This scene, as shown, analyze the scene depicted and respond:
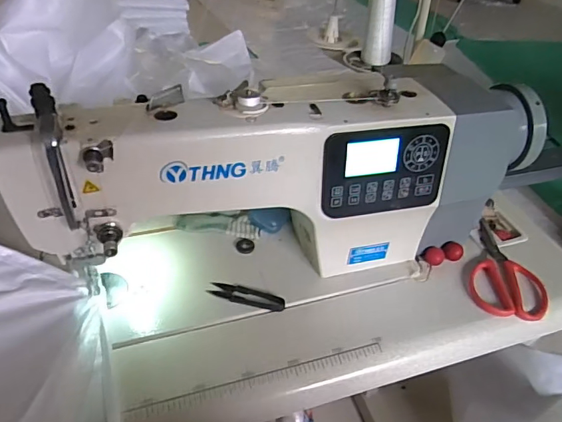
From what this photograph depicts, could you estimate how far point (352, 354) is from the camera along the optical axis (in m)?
0.536

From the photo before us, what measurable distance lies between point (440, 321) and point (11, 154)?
49.2 centimetres

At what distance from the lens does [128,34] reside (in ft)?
3.722

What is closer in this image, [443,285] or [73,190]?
[73,190]

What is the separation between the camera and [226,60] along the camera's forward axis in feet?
6.745

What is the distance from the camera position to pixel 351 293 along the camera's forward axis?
0.604 m

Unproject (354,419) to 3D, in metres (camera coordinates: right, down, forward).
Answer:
(0.195, 0.552, 1.242)

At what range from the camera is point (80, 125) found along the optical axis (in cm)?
44.8

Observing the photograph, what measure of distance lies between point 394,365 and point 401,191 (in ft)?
0.659

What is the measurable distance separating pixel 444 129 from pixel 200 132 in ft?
0.874

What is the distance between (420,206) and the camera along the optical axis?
1.888 ft

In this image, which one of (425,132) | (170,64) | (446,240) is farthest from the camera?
(170,64)

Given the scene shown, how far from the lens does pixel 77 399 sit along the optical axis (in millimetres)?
474

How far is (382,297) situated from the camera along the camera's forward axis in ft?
1.979

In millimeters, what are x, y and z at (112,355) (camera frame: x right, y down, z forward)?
(-179, 154, 516)

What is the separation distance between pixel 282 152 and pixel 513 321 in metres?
0.371

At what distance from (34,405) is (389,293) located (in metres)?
0.408

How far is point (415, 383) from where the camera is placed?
1305mm

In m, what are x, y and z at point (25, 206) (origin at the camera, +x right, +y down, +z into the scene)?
(-0.232, -0.004, 0.448)

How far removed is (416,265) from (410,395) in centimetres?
80.3

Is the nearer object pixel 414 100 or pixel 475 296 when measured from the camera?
pixel 414 100

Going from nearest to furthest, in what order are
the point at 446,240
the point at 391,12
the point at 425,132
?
the point at 425,132 < the point at 446,240 < the point at 391,12

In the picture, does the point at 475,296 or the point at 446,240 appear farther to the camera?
the point at 446,240
